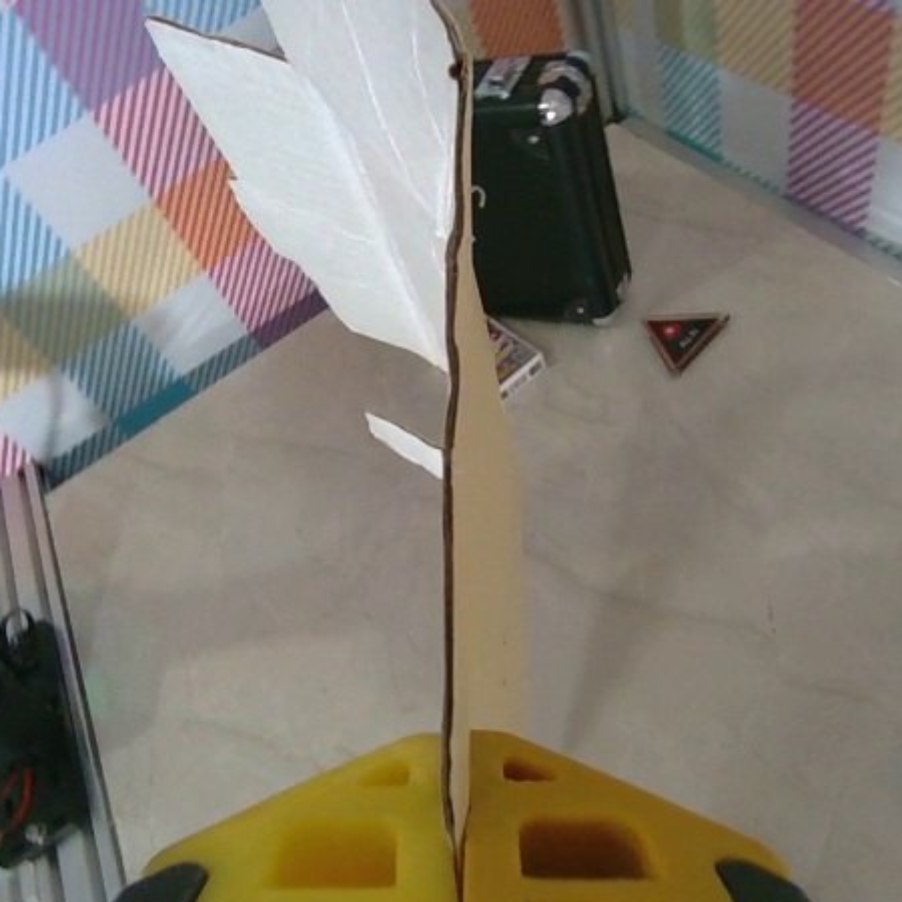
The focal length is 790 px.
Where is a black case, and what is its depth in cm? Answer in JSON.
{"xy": [550, 251], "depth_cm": 59.4}
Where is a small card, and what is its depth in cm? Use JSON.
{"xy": [680, 335], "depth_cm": 62.5}
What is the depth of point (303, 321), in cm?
86.8
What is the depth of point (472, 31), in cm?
75.2
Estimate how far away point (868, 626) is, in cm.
46.1
